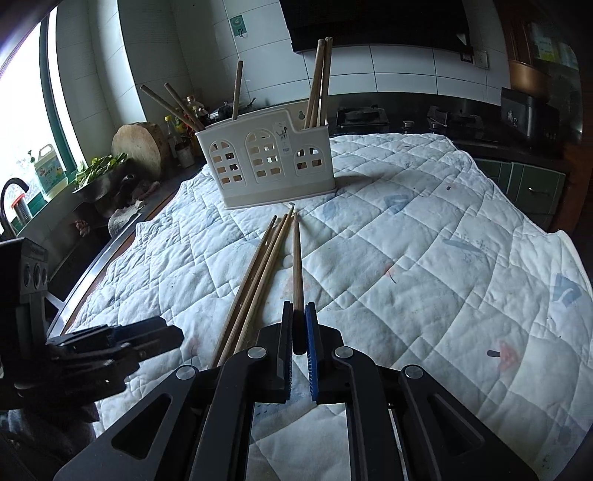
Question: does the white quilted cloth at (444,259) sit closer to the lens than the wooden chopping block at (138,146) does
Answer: Yes.

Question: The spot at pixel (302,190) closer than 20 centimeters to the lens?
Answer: No.

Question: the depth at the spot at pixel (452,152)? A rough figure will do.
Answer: Depth: 40 centimeters.

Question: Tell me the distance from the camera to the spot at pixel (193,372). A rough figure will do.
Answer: Around 7 centimeters.

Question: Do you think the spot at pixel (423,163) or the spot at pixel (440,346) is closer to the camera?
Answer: That would be the spot at pixel (440,346).

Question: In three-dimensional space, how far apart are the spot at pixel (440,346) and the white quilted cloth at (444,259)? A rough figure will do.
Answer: approx 10 centimeters

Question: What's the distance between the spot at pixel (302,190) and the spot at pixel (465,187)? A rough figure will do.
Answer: Looks like 28 centimeters.

